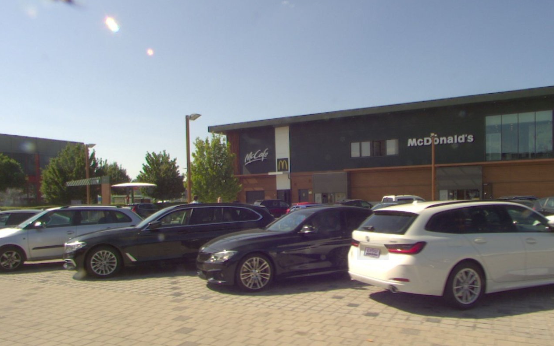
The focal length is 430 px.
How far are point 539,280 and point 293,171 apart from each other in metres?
38.6

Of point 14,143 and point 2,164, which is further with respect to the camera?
point 14,143

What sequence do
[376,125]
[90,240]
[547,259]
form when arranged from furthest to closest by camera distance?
1. [376,125]
2. [90,240]
3. [547,259]

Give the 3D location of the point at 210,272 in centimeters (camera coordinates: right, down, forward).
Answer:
(-114, 165, 733)

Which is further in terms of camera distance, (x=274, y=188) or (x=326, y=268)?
(x=274, y=188)

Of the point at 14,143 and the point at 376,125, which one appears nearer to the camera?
the point at 376,125

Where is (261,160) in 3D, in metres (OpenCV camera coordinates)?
(-1.61, -1.26, 46.51)

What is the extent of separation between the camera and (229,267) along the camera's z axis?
7.09m

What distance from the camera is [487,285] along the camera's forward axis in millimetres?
5698

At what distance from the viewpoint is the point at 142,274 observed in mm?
9343

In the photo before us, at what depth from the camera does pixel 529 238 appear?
240 inches

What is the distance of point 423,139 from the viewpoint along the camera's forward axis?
38348 mm

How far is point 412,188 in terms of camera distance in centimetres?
3868

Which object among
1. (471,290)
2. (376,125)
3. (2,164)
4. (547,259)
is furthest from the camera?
(2,164)

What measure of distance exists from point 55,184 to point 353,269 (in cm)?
3577

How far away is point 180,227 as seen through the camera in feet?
31.3

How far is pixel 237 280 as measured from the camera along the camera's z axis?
23.3 feet

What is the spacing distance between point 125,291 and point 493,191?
34718 millimetres

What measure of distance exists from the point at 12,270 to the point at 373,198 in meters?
33.8

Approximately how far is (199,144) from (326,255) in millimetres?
17001

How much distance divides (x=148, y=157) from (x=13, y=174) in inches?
1059

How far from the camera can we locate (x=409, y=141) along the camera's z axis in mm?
38710

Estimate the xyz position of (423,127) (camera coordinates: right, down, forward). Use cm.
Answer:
(1313, -387, 3843)
